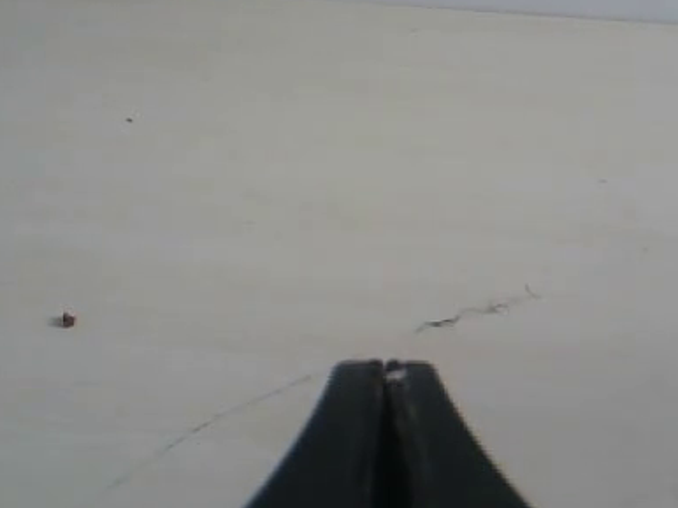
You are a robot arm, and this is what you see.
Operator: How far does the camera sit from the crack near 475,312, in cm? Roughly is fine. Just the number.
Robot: 39
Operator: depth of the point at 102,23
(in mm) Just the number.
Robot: 631
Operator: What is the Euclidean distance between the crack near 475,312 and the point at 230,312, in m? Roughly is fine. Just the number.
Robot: 0.11
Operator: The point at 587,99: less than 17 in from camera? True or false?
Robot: false
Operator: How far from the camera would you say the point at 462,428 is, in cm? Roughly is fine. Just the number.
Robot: 10
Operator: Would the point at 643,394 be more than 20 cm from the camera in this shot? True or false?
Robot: true
